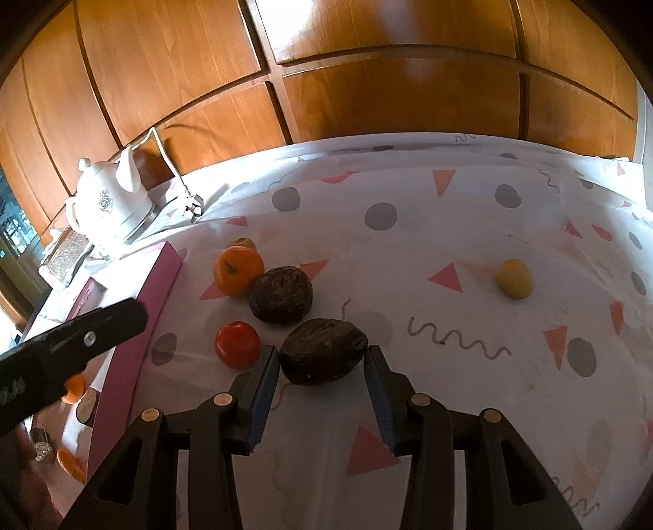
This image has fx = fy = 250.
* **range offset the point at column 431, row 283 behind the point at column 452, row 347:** 3.5 cm
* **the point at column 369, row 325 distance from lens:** 15.5 cm
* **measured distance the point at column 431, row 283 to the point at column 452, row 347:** 5.2 cm
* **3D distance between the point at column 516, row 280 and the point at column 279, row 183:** 28.9 cm
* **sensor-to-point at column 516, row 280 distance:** 13.1 cm
